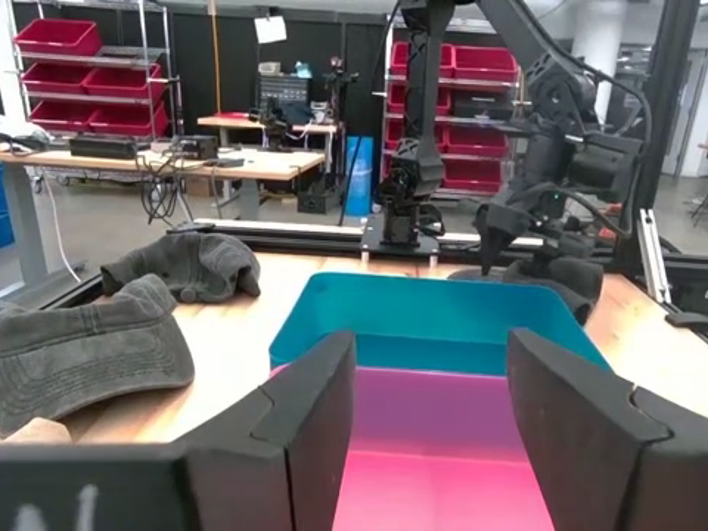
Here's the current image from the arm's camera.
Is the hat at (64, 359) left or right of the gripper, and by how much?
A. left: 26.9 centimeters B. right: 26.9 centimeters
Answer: A
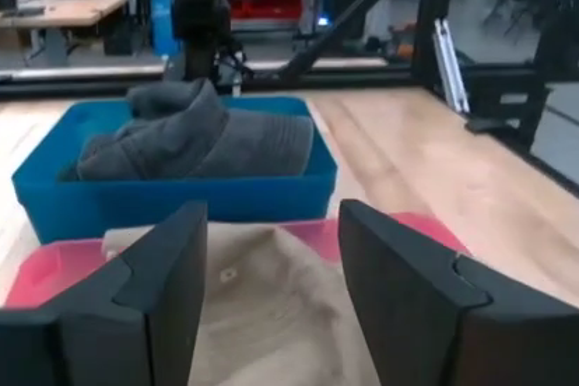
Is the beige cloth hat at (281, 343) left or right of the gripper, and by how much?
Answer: Right: 1.2 centimeters
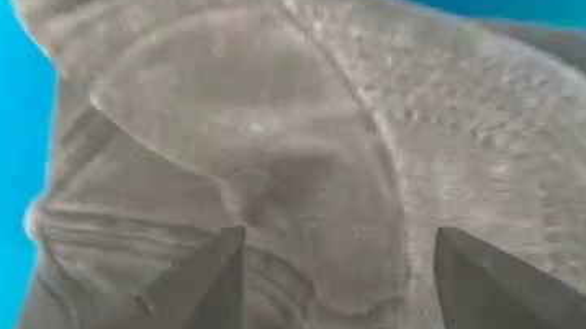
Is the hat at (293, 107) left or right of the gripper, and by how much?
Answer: Left: 1.1 centimeters
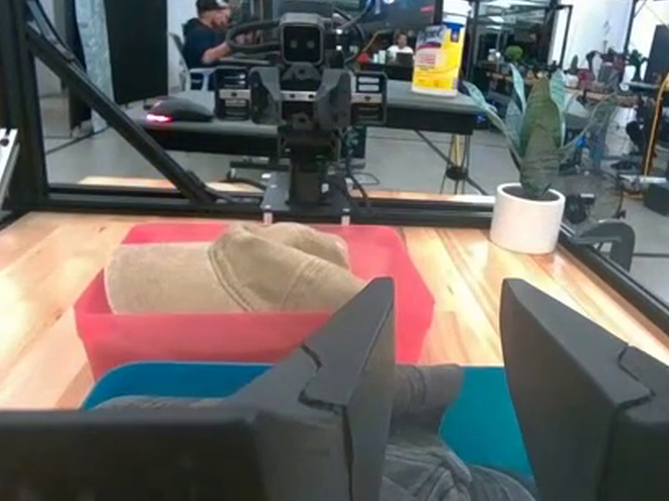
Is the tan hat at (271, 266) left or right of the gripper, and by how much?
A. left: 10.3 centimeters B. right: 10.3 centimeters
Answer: A
